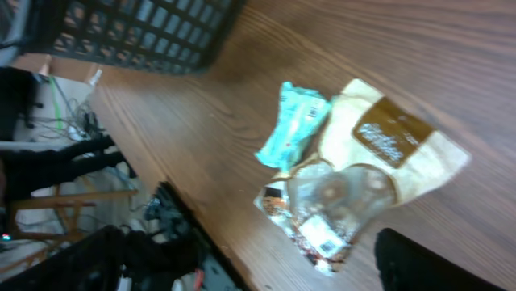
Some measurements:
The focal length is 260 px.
forward gap from the jaw tips along the gripper's pointing direction to the pale green packet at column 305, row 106	263 mm
L/R of the pale green packet w.r.t. gripper	Right
